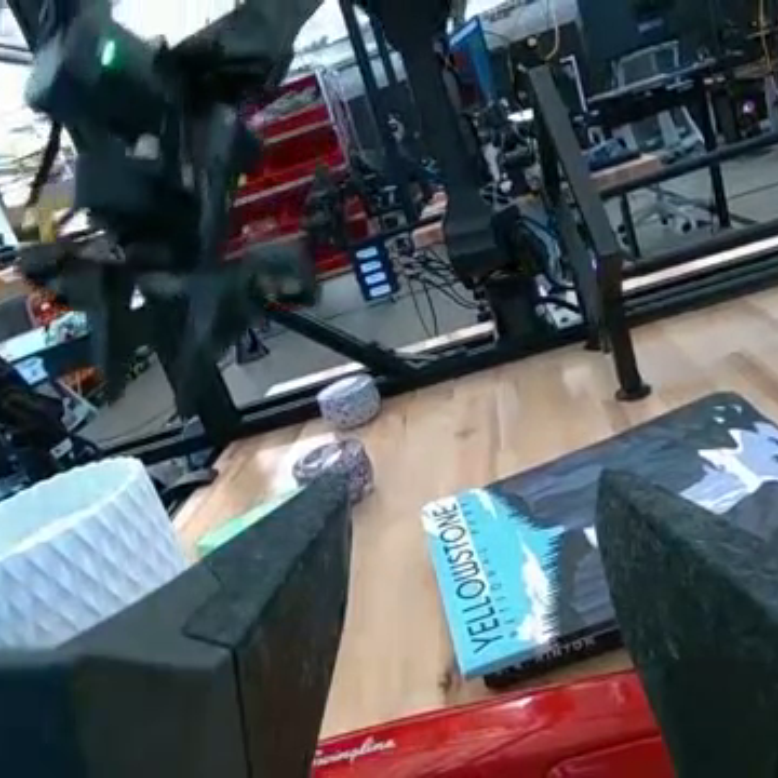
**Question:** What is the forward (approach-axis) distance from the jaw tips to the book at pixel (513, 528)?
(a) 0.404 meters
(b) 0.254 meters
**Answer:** b

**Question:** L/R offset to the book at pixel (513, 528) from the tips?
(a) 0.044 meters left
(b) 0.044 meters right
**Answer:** b

